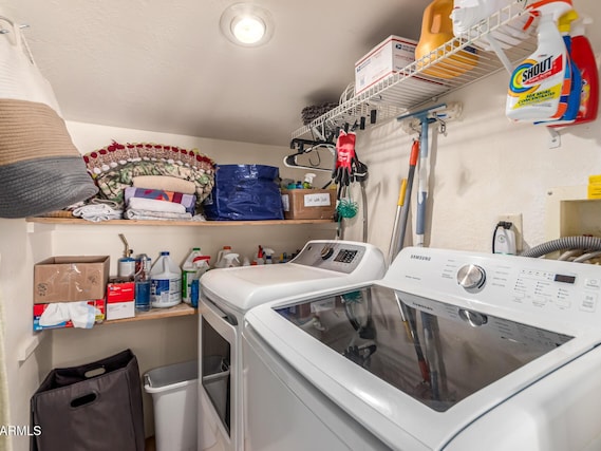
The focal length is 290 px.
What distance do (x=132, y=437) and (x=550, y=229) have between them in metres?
2.19

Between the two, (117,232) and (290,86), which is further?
(117,232)

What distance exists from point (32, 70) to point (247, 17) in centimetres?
69

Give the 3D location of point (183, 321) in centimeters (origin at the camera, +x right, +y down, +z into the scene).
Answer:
(-87, 71, 214)

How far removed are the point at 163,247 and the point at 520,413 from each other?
2.11 metres

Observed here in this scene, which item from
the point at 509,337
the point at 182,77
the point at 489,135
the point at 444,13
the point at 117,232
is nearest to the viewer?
the point at 509,337

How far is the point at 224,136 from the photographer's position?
224 cm

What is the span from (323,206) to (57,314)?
162cm

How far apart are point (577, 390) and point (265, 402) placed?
2.22ft

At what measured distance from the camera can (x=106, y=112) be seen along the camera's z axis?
5.76ft

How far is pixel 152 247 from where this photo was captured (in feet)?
6.70

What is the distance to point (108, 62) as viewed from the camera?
1282mm

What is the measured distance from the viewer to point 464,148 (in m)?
1.22

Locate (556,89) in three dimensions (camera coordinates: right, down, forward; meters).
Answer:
(0.68, -0.36, 0.76)

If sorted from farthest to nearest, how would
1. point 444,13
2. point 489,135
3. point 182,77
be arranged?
point 182,77 > point 489,135 > point 444,13

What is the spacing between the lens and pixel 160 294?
71.2 inches

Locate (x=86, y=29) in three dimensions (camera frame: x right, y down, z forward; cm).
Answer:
(-80, -73, 108)

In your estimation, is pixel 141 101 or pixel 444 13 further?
pixel 141 101

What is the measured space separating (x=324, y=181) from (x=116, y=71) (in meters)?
1.54

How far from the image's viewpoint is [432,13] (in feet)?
3.14

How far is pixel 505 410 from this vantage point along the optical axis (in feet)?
1.36

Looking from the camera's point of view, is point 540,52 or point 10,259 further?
point 10,259

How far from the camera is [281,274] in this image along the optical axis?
1.37 meters
